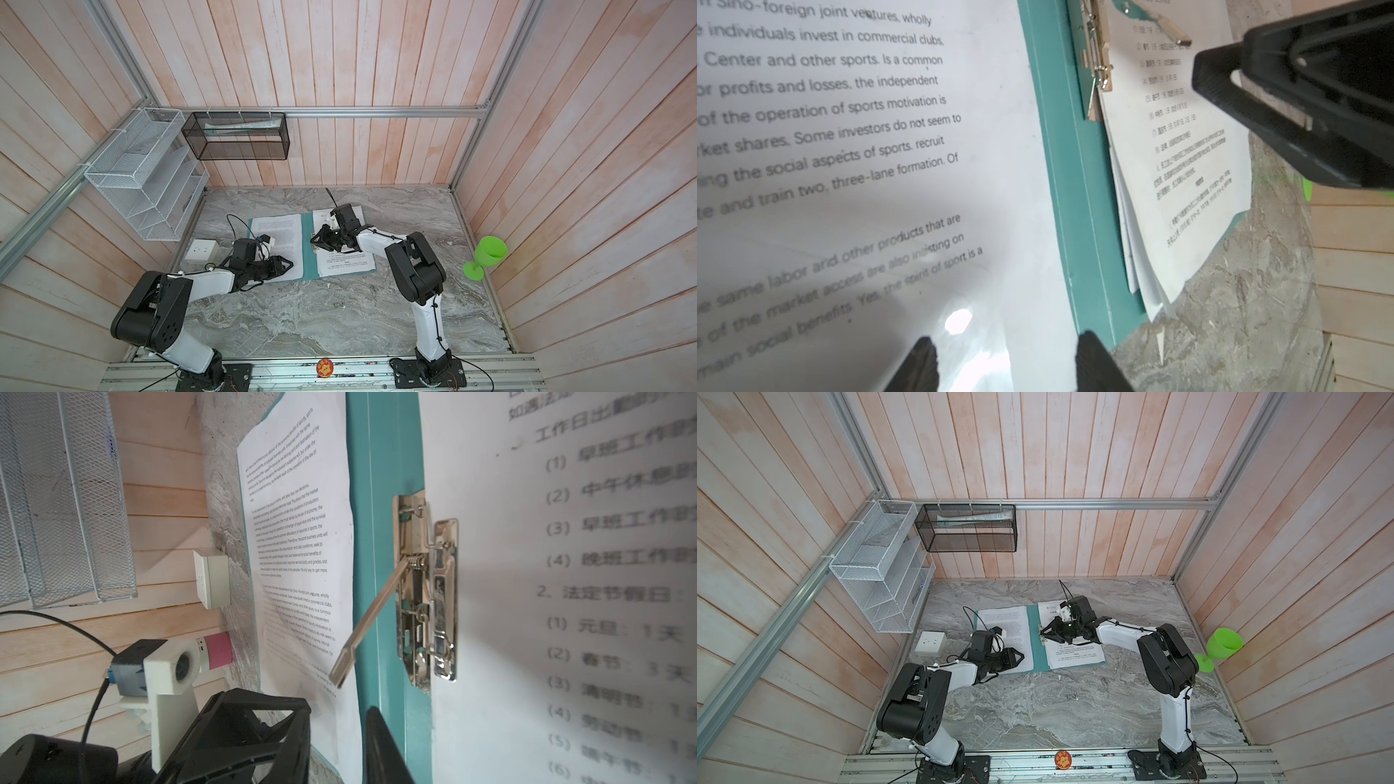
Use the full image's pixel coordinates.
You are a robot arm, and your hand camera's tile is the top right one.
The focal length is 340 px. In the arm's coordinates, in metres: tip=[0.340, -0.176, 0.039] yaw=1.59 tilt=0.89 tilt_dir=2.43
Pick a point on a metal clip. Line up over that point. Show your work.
Metal clip: at (1095, 46)
Going straight down, the gripper lands at: (954, 331)
Offset right in the picture: about 0.073 m
Offset up in the picture: about 0.114 m
Picture right, in the arm's axes = (cos(yaw), sin(yaw)) = (cos(1.59), sin(1.59)) = (-0.019, 1.000)
Picture up, in the arm's axes = (-sin(yaw), cos(yaw)) = (-1.000, -0.019)
Move = offset right * picture right + offset up * picture up = 0.073 * (-0.019, 1.000) + 0.114 * (-1.000, -0.019) = (-0.115, 0.071) m
Target = tip + move = (0.340, -0.176) + (-0.115, 0.071) = (0.225, -0.105) m
Length of the move = sqrt((-0.115)^2 + 0.071^2) = 0.135 m
Lined up before moving (within 0.02 m)? 0.135 >= 0.02, so no
